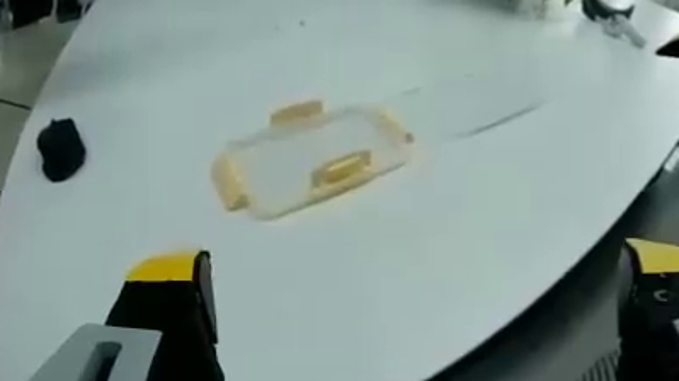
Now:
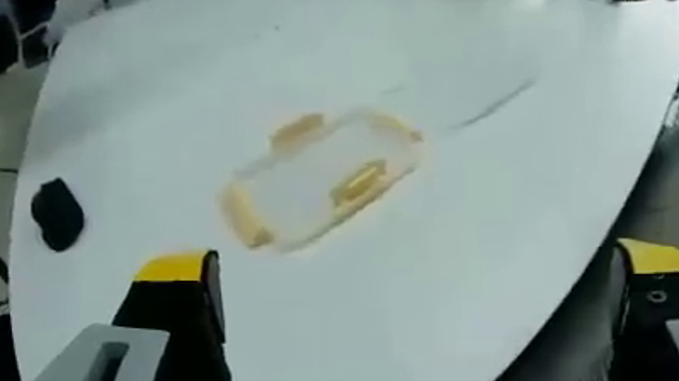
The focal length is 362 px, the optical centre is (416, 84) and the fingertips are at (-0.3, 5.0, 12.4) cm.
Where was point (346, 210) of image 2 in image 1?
[325, 191]
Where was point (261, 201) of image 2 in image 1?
[247, 170]
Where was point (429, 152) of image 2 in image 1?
[420, 153]
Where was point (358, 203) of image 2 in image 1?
[338, 187]
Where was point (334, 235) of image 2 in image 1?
[310, 212]
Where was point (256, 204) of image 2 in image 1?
[242, 172]
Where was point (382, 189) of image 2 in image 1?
[365, 179]
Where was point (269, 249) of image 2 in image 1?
[245, 213]
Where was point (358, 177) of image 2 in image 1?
[340, 163]
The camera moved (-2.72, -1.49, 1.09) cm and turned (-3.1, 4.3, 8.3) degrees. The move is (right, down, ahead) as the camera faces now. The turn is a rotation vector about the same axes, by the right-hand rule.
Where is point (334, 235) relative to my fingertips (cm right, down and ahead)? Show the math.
Match in image 1: (310, 212)
Lens distortion: large, but it has little effect on this depth
Corrected for the turn = (310, 212) rotated by (3.1, -4.3, -8.3) degrees = (301, 209)
Parallax in x = 301 - 334 = -33 px
Pixels from centre = 301 - 416 = -115 px
Depth = (focal length · move right - pixels from centre · move ahead) / parallax = (362 · (-2.72) - (-115) · 1.09) / (-33) = (-984.64 - (-125.35)) / (-33) = -859.29 / (-33) = 26.0 cm
Right of the camera ≈ -6.5 cm
Down from the camera ≈ 11.9 cm
Offset = (right, down, depth) - fingertips = (-6.5, 11.9, 26.0) - (-0.3, 5.0, 12.4) = (-6.2, 6.9, 13.6) cm
Between the fingers? no
